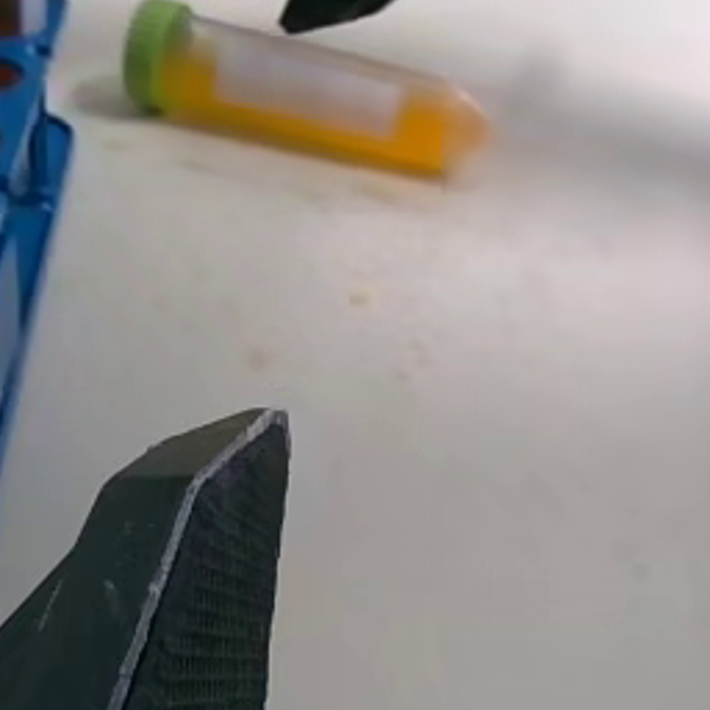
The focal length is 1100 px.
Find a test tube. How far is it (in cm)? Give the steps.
Location: (198, 70)
Edge pixels: (126, 46), (472, 148)
Apparent size = √((472 - 126)² + (148 - 46)²) = 361 px
Physical size ≈ 10.9 cm
Depth = focal length · physical size / apparent size = 1100 · 10.9 / 361 = 33.2 cm
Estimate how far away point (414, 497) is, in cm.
22.0
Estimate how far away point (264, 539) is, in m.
0.093
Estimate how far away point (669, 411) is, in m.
0.260
